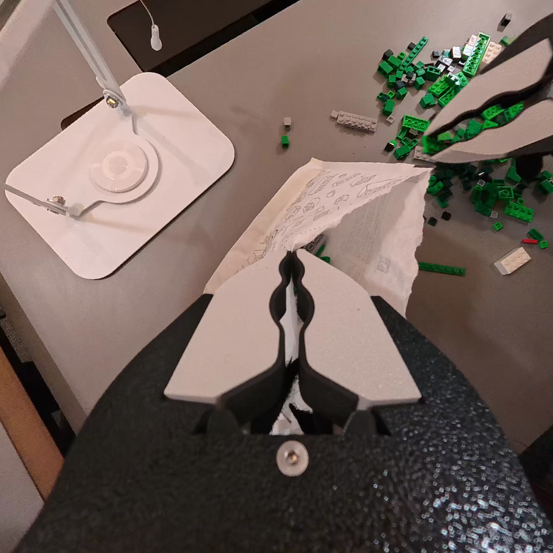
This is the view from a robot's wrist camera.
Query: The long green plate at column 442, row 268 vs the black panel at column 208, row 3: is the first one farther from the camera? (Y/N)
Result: N
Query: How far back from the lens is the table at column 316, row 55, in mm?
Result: 335 millimetres
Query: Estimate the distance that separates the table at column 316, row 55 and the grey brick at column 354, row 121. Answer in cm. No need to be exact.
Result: 11 centimetres
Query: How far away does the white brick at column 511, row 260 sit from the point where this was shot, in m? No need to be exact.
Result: 0.28 metres
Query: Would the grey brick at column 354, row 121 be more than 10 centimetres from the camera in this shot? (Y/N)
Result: Y
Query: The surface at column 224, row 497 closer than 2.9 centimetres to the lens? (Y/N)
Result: N
